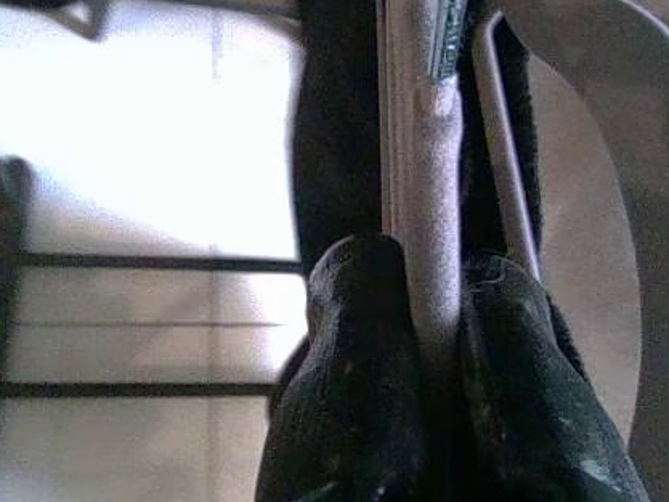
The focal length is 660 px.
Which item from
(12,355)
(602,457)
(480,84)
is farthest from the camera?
(12,355)

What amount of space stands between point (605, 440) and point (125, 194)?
2.847ft

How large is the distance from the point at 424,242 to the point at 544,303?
0.050 feet

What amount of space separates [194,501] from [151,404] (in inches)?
4.85

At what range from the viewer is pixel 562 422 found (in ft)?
0.20

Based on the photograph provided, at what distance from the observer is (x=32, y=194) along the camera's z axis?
2.774ft

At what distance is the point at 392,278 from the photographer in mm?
76

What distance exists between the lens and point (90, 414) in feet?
2.59

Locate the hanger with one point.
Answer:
(421,153)

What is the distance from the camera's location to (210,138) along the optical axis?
0.92 meters

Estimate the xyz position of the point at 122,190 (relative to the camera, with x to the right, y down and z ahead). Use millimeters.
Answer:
(-279, -81, 871)

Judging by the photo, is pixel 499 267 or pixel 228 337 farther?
pixel 228 337

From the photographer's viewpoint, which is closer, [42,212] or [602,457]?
[602,457]

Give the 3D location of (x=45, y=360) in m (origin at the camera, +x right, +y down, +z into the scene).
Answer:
(-0.344, 0.129, 0.799)

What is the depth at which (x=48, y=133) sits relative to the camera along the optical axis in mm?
871

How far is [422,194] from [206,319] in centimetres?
79.2

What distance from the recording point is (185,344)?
83.2cm

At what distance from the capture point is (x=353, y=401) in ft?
0.21
